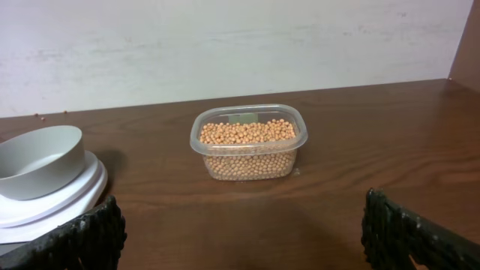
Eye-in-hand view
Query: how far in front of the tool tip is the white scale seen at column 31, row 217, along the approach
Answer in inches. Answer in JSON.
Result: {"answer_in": 5.6}
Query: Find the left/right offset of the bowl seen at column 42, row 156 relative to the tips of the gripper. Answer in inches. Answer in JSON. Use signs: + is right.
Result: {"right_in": -11.5}
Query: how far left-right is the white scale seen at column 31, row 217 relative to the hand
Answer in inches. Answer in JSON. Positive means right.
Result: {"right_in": -9.5}
